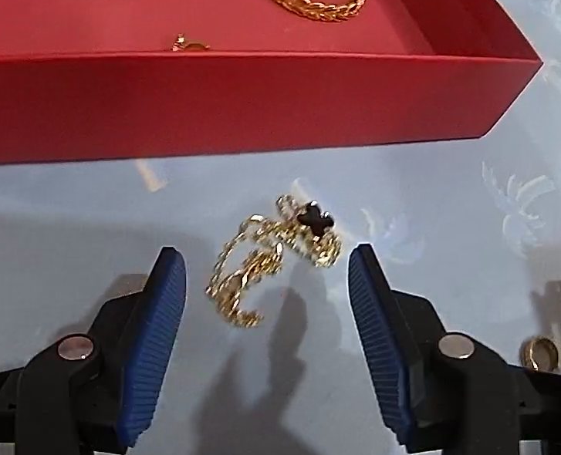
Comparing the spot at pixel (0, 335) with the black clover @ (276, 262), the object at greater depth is the black clover @ (276, 262).
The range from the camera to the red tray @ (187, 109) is 0.139 m.
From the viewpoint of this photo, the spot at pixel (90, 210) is 0.143 m away.
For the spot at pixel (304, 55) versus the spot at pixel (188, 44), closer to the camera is the spot at pixel (304, 55).
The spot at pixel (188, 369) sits 0.129 m from the camera.
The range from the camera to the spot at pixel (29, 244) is 0.132 m.
